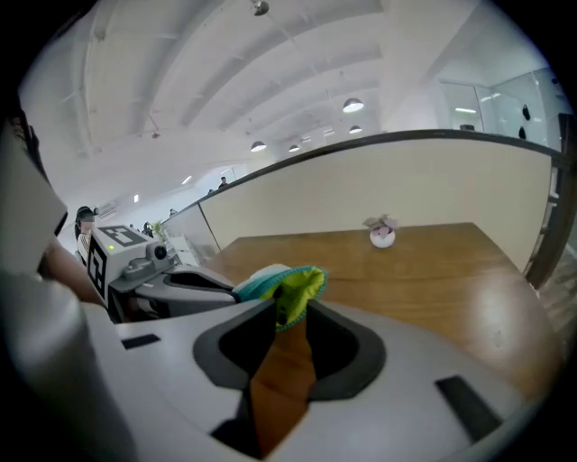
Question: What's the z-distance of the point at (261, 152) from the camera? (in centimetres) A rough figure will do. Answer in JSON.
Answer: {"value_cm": 491}

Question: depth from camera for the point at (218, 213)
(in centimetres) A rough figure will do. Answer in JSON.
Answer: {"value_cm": 70}

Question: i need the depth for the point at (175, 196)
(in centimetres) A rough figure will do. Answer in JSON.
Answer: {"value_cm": 395}

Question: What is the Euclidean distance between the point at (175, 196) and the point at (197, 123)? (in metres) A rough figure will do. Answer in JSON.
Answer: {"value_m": 2.63}

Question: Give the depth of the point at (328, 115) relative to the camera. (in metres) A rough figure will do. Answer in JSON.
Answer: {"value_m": 3.57}

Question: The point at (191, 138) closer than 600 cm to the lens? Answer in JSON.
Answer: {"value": true}

